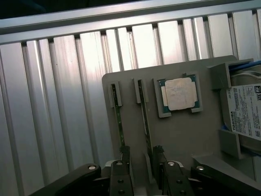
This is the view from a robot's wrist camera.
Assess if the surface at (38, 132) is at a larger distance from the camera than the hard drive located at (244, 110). Yes.
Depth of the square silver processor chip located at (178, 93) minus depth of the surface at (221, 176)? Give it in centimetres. 13.7
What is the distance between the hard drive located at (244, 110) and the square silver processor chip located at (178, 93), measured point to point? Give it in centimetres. 8.0
